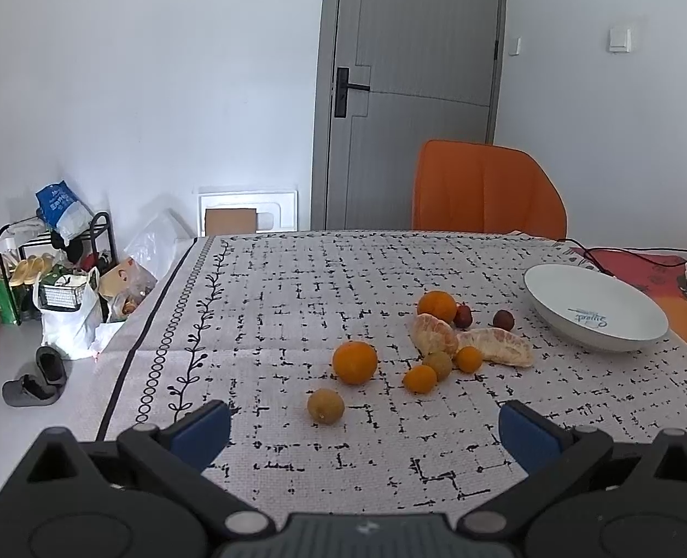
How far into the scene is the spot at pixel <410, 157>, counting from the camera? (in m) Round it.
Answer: 1.9m.
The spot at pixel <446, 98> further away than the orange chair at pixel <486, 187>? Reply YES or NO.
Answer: YES.
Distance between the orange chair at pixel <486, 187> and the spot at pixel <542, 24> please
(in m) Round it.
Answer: 1.0m.
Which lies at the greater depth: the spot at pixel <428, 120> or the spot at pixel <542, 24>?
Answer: The spot at pixel <428, 120>.
